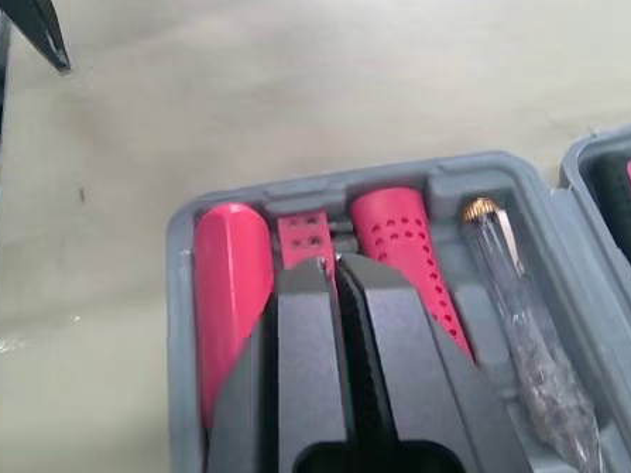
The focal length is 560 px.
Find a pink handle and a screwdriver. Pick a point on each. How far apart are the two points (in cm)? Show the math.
Pink handle: pixel (235, 263), depth ≈ 16.5 cm
Screwdriver: pixel (554, 397), depth ≈ 14.6 cm
Offset across the image ≈ 9.2 cm
Depth offset = 16.5 - 14.6 = 1.9 cm
Straight-line distance = √(offset across the image² + depth offset²) = √(9.2² + 1.9²) = 9.4 cm
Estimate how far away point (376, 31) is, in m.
0.254
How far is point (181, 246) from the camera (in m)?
0.175
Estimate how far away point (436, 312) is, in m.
0.156
